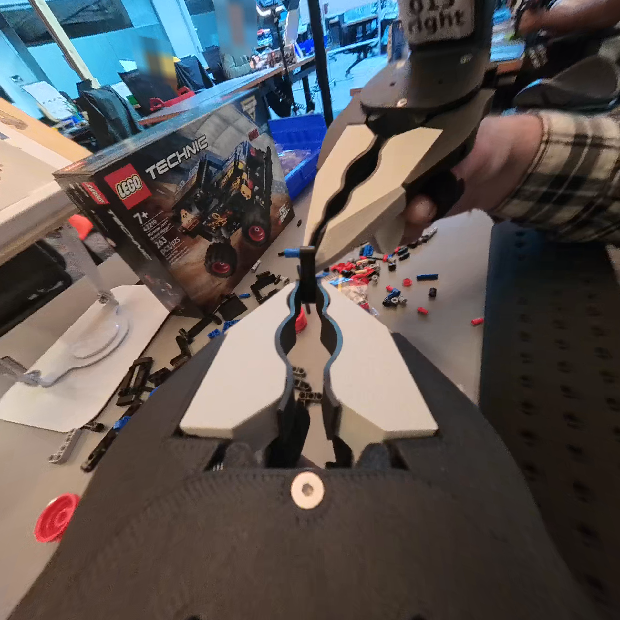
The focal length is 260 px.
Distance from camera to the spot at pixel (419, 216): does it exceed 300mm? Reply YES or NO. NO
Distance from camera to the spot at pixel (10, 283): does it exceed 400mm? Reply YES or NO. YES
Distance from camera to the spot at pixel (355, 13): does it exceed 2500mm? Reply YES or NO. YES
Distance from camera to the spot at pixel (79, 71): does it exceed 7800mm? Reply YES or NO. NO
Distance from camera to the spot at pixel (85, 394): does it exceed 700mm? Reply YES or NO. NO
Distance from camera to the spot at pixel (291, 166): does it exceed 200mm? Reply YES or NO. YES
